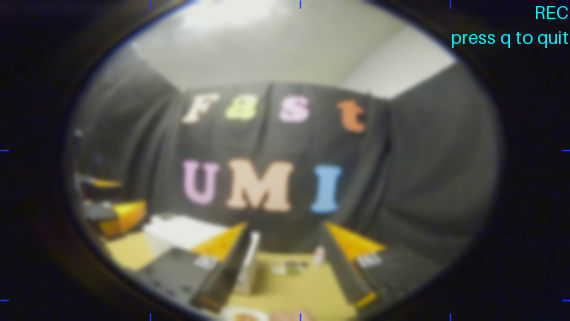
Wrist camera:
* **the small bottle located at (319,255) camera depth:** 59.2 cm
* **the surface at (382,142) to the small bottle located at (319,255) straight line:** 89.4 cm
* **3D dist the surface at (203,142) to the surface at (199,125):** 16.4 cm
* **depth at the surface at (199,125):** 85.7 cm
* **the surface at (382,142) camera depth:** 81.4 cm
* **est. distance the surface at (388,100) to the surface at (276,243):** 145.9 cm
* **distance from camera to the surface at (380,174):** 79.6 cm
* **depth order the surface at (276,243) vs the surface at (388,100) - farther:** The surface at (388,100)
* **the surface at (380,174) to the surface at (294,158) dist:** 59.4 cm
